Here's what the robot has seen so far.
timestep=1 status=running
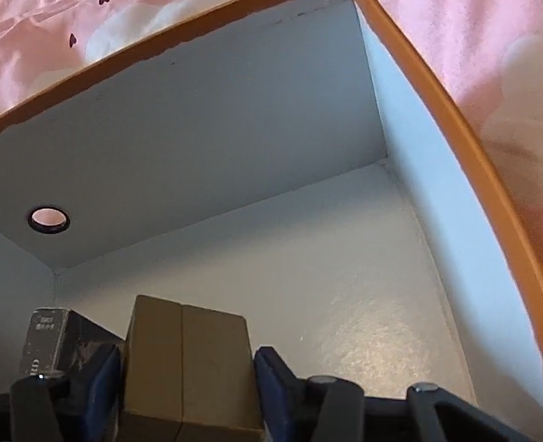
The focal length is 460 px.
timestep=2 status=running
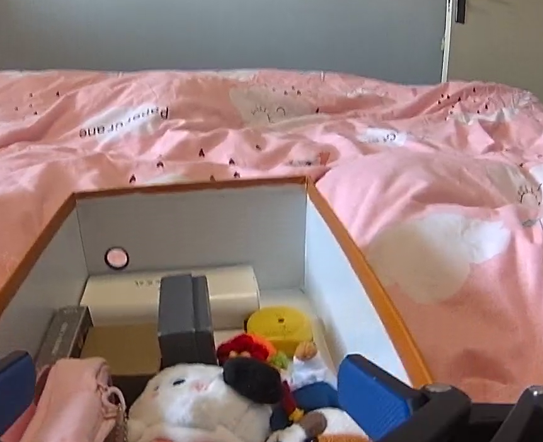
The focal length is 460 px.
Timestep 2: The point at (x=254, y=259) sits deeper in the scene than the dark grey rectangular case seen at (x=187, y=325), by 6.3 inches.
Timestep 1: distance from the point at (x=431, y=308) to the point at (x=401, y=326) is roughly 0.6 inches
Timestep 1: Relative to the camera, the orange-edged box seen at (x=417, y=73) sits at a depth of 4.9 inches.
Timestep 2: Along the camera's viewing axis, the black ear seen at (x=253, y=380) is 9.3 inches out.
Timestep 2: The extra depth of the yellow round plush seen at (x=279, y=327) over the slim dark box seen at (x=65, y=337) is 3.0 inches.
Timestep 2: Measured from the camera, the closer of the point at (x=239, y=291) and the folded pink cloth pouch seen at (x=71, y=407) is the folded pink cloth pouch seen at (x=71, y=407).
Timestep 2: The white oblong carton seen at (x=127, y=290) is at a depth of 15.7 inches.
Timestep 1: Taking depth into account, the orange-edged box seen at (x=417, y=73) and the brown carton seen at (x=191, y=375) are 4.1 inches apart.
